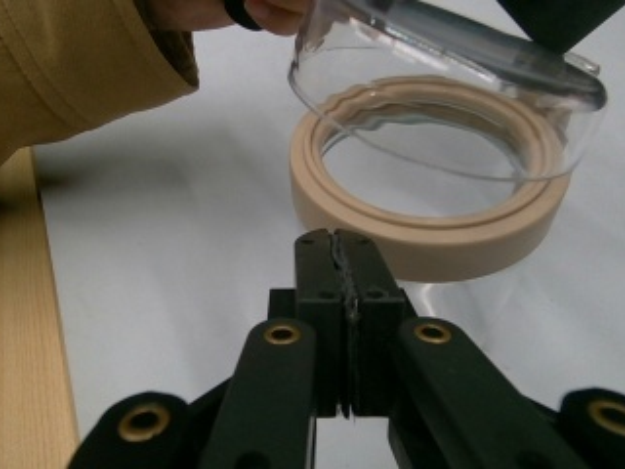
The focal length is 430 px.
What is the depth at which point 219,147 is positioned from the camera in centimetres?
28.4

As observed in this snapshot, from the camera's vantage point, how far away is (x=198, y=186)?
0.847 feet

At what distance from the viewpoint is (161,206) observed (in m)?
0.249

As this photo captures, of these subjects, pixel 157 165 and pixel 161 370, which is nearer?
pixel 161 370

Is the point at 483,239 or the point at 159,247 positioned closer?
the point at 483,239

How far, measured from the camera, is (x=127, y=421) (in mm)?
54

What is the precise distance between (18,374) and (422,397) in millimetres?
195

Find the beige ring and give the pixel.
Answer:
(426, 235)

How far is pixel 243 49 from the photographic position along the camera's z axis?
0.375 meters

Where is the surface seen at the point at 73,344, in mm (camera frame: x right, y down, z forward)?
(-110, 51, 190)

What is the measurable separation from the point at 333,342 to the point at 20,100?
0.208m

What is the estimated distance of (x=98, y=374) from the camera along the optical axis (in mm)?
181

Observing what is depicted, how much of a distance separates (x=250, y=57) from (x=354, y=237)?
314mm

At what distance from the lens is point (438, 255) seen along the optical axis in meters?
0.106

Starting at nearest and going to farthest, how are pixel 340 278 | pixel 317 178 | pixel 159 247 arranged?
1. pixel 340 278
2. pixel 317 178
3. pixel 159 247

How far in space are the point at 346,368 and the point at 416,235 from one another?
42 mm

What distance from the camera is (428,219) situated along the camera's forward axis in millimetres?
107

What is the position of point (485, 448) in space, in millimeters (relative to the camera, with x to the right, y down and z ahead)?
(19, 24, 48)
